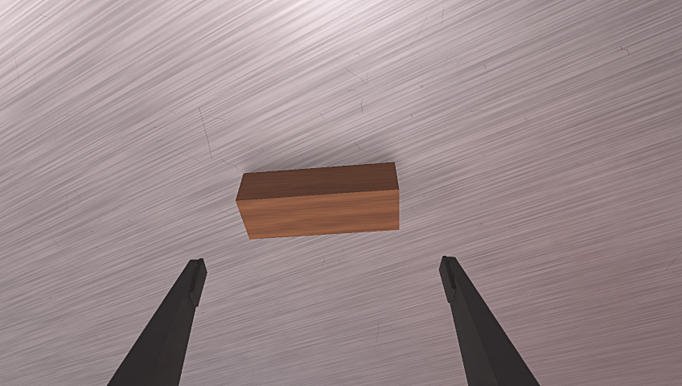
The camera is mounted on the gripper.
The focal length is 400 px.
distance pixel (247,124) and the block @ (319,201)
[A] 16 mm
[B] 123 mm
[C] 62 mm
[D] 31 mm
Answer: [C] 62 mm
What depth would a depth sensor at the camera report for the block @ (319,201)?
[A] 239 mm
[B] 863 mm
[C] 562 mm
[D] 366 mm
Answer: [A] 239 mm
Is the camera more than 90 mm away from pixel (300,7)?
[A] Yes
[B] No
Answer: [A] Yes
